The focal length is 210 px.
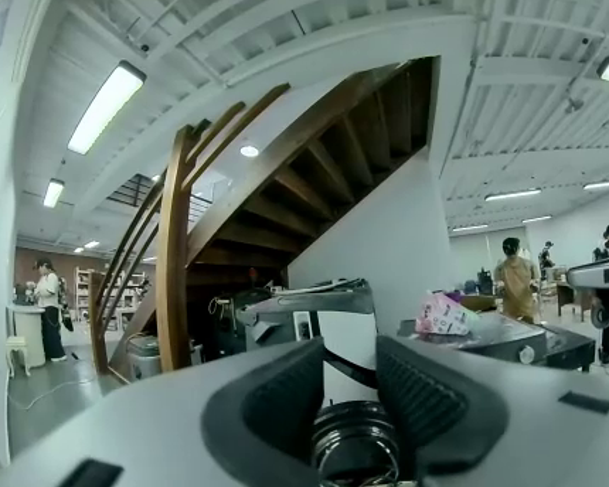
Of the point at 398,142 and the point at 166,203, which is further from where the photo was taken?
the point at 398,142

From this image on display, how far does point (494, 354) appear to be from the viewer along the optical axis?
524 mm

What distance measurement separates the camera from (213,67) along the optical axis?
4.109ft

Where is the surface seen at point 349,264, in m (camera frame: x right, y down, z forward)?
(0.478, 0.227, 2.263)

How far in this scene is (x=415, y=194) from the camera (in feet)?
6.764

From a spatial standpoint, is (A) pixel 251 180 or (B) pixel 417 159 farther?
(B) pixel 417 159

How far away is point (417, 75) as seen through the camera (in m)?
1.144

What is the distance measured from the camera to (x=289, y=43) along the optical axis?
104.7 cm

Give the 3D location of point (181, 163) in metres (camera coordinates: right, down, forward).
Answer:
(-0.950, -0.592, 1.507)

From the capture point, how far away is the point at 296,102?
1233 millimetres

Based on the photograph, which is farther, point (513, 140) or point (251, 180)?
point (513, 140)

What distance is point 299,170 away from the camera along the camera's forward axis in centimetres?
154.6

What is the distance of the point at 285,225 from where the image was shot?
1.823 meters

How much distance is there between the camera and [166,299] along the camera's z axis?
1.304 meters

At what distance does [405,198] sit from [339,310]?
5.481 ft

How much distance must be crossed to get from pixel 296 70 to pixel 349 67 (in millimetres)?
320

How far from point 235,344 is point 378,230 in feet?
5.802

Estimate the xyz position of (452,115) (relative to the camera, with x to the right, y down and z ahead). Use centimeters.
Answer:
(118.8, -107.7, 131.9)

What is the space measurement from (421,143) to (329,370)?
233.9cm

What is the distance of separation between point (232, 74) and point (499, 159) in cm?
336.9

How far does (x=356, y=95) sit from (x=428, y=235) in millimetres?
1597
